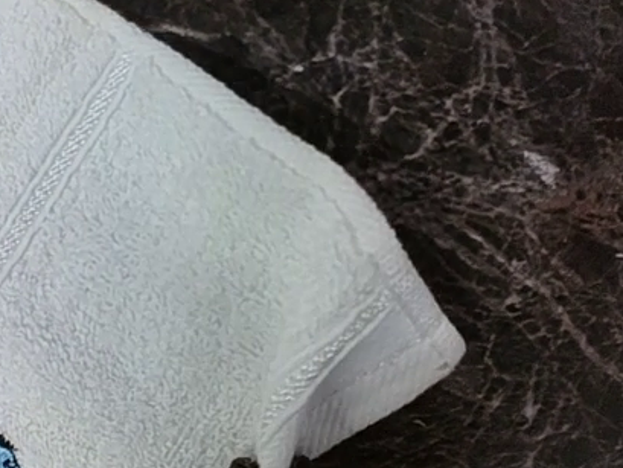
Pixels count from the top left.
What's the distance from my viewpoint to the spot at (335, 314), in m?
Roughly 0.094 m from the viewpoint.
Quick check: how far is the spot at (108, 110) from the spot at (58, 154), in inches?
Just about 0.5 in.
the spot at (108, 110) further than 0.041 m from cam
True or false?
True
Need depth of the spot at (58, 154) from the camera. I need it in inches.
The depth is 3.6 in.
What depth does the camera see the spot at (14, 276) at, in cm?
It's roughly 9.3 cm from the lens.
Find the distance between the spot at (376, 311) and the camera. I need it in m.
I'd say 0.095 m.
